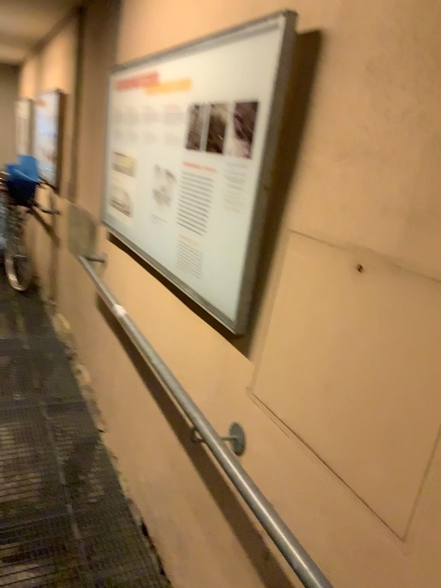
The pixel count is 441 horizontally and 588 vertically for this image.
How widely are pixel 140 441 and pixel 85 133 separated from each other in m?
2.65

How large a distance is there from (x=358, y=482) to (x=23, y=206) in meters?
4.60

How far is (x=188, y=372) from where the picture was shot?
69.7 inches

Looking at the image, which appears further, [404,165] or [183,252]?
[183,252]

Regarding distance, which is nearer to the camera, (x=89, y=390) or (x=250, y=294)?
(x=250, y=294)

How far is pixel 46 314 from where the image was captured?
4.41 metres

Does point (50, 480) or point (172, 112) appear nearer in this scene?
point (172, 112)

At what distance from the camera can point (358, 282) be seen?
1077 mm

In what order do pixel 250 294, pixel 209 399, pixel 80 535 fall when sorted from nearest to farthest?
pixel 250 294 < pixel 209 399 < pixel 80 535

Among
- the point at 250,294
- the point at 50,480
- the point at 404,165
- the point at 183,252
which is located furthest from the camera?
the point at 50,480

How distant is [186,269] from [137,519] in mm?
1171

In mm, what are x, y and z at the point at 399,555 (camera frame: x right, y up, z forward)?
(344, -513, 930)

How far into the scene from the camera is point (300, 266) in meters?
1.26

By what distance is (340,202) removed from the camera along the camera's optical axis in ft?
3.77

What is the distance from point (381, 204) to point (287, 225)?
0.32 meters

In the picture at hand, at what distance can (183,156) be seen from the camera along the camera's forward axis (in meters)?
1.93

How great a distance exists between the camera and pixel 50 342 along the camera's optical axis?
12.6 feet

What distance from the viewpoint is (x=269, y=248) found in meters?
1.47

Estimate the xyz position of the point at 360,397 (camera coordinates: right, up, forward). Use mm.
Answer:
(308, -240, 1064)

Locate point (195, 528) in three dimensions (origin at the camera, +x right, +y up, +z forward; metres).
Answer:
(-0.10, -0.96, 1.93)

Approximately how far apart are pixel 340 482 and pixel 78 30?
13.4ft

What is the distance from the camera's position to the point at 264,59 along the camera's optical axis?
58.9 inches

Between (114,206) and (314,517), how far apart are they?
1.81 metres
